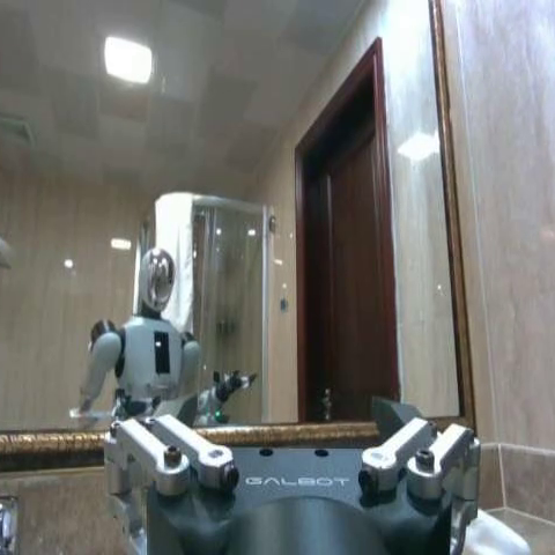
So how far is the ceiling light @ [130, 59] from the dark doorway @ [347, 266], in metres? 1.097 m
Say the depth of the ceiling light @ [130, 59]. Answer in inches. 33.8 in
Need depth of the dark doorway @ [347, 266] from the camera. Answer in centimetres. 166.3 cm
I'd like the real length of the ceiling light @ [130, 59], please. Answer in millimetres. 112 mm
